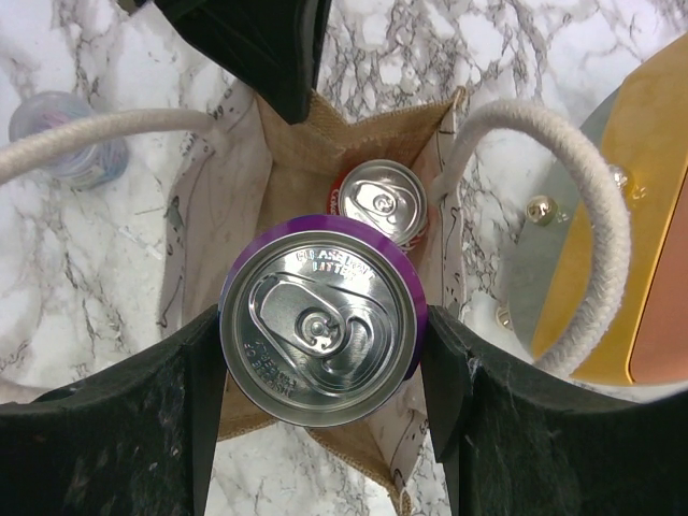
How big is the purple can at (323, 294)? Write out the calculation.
Physical span ≈ 6.0 cm
Edge pixels: (323, 215), (323, 426)
Span in pixels = 426 - 215 = 211 px
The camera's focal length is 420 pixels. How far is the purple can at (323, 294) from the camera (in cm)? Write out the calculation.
Distance from the camera = focal length × physical span / span in pixels = 420 × 6.0 / 211 = 11.9 cm
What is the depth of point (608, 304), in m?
0.119
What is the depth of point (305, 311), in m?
0.118
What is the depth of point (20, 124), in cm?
29.9
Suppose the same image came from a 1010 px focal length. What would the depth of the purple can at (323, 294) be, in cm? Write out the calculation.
Distance from the camera = focal length × physical span / span in pixels = 1010 × 6.0 / 211 = 28.7 cm
